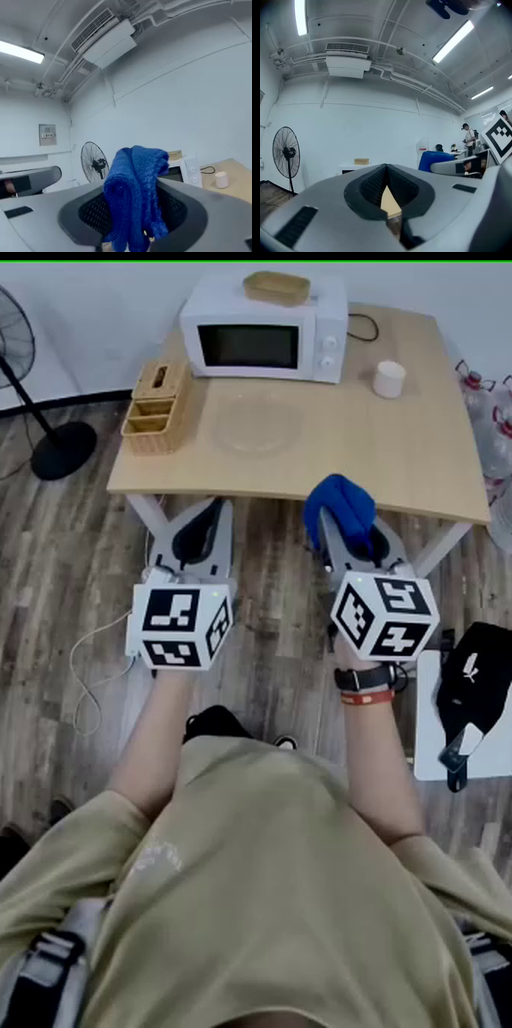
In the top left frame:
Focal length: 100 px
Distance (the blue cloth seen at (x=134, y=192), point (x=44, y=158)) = 3.54 m
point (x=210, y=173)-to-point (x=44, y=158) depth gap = 1.76 m
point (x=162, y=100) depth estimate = 1.61 m
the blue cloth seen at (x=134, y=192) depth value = 0.07 m
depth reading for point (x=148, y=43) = 1.84 m
